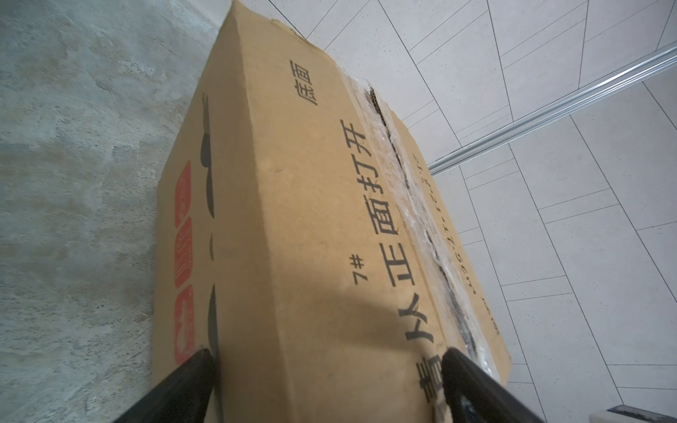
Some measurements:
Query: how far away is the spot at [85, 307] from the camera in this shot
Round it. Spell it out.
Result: seventeen centimetres
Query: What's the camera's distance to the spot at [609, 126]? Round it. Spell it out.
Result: fifty-five centimetres
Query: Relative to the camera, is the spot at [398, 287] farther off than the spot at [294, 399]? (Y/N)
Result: Y
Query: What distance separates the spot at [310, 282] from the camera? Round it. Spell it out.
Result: eight centimetres
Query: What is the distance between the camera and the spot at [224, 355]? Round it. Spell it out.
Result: nine centimetres
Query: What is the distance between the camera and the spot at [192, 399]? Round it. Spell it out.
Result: eight centimetres
